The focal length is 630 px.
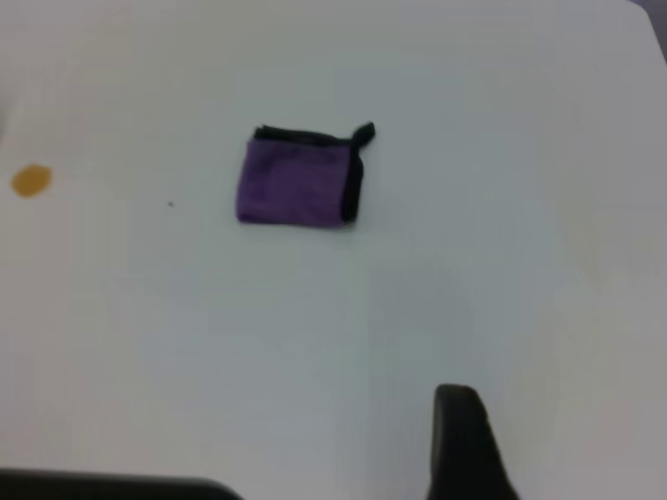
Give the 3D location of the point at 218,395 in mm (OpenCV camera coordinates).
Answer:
(-85, 108, 492)

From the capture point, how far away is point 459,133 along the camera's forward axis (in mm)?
612

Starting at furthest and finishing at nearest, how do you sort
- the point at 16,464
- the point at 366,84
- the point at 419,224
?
1. the point at 366,84
2. the point at 419,224
3. the point at 16,464

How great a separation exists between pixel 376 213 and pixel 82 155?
293 millimetres

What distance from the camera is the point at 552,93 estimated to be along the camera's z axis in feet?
2.079

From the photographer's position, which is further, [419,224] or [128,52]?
[128,52]

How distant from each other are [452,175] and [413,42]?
0.607ft

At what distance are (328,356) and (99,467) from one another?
18.6 centimetres

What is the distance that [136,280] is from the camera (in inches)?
21.57

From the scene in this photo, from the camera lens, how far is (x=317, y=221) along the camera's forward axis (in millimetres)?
563

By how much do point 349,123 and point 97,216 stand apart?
25.5 centimetres

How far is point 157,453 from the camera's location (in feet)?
1.542

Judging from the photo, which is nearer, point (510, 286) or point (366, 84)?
point (510, 286)

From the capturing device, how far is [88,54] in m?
0.697

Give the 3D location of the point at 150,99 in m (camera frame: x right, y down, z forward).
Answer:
(-0.183, -0.162, 0.660)

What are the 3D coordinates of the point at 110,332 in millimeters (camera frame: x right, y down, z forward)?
(-178, 64, 523)

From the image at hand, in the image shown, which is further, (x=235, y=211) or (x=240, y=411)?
(x=235, y=211)

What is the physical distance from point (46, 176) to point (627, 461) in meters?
0.550

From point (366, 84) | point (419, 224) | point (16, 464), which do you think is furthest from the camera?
point (366, 84)

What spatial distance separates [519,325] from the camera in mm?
505

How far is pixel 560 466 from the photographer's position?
1.467 ft

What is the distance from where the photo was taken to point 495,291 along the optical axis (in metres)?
0.522

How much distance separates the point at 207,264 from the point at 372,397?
18.6 centimetres
